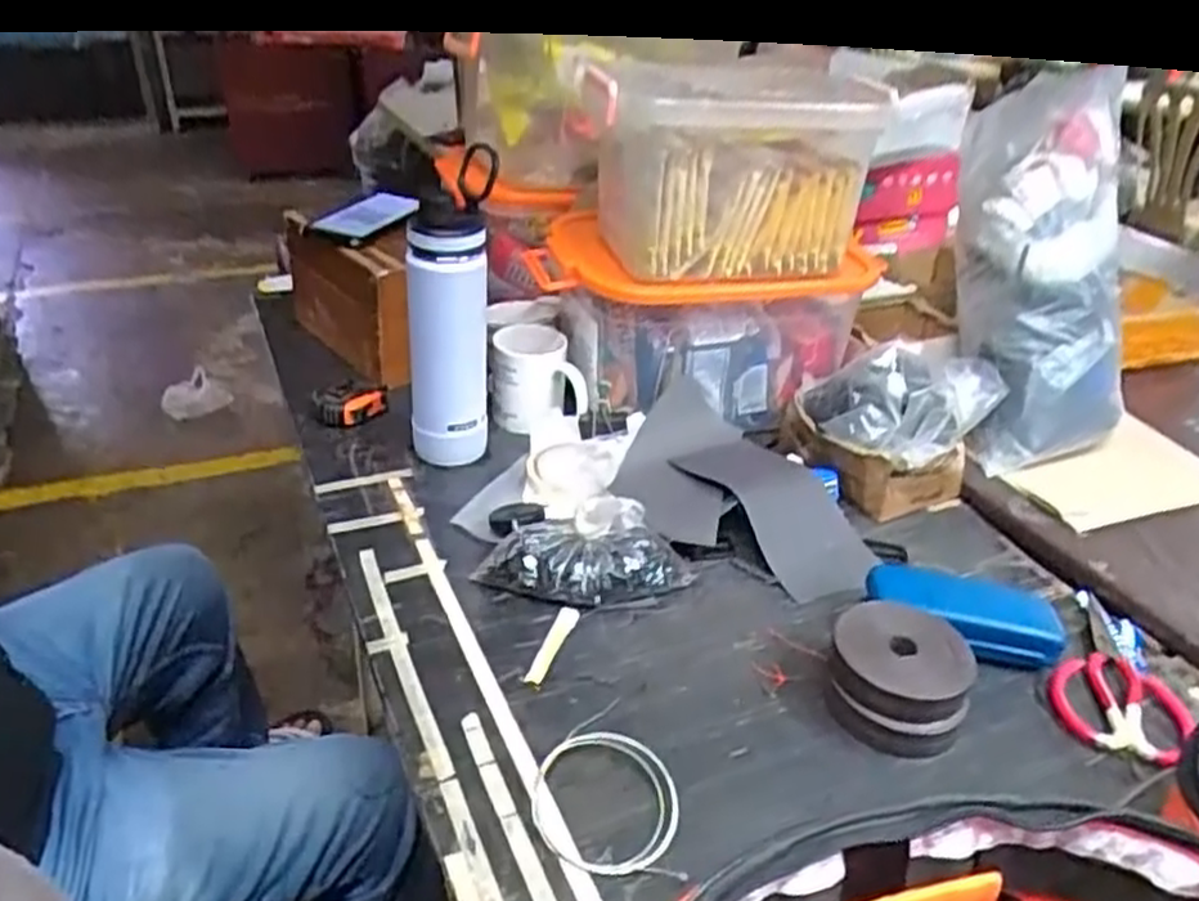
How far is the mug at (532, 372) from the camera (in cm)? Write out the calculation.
Opposite edges: (528, 323), (528, 434)
Real size ≈ 11.8 cm
Apparent size = 434 − 323 = 111 px
Focal length ≈ 880 px
Depth = focal length × real size ÷ apparent size = 880 × 11.8 ÷ 111 = 93.5 cm
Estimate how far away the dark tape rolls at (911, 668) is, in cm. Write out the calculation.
Opposite edges: (902, 604), (902, 757)
Real size ≈ 11.1 cm
Apparent size = 757 − 604 = 153 px
Depth = focal length × real size ÷ apparent size = 880 × 11.1 ÷ 153 = 63.8 cm
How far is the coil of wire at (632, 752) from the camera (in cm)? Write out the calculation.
Opposite edges: (559, 743), (651, 871)
Real size ≈ 10.4 cm
Apparent size = √((651 − 559)² + (871 − 743)²) = 158 px
Depth = focal length × real size ÷ apparent size = 880 × 10.4 ÷ 158 = 57.9 cm
